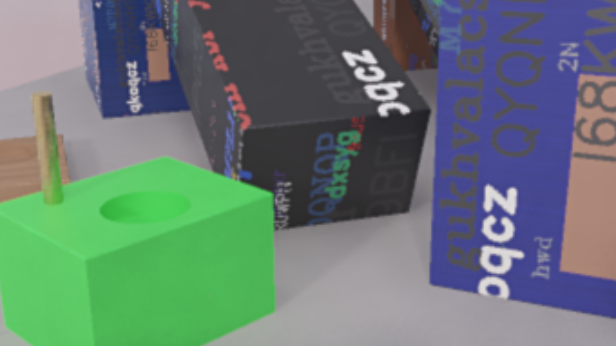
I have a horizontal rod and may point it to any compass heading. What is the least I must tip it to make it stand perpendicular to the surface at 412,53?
0 degrees
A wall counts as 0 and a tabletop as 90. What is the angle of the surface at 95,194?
89 degrees
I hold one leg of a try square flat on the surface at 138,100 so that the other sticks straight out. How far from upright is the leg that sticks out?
90 degrees
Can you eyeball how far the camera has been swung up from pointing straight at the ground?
71 degrees
